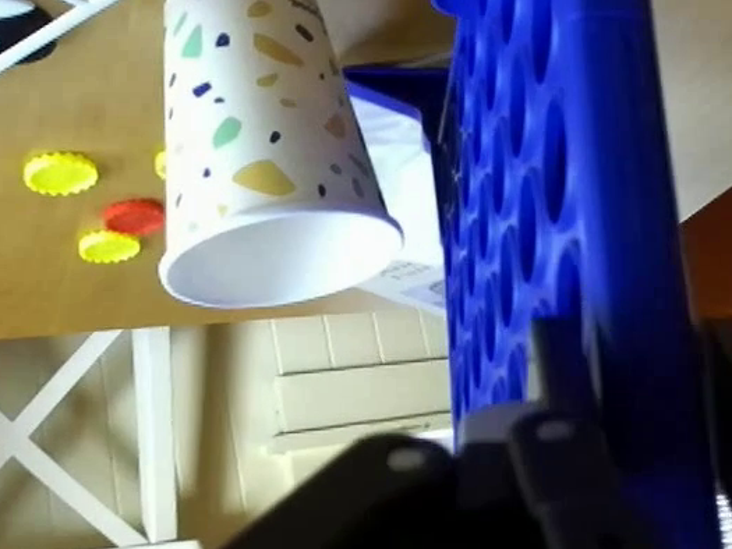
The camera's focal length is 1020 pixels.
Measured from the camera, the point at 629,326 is 6.1 inches away.
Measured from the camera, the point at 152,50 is 16.8 inches away.
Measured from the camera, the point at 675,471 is 5.9 inches away.
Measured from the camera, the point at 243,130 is 13.8 inches away.
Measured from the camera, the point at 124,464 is 55.9 inches away.
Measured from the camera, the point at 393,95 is 18.2 inches away.
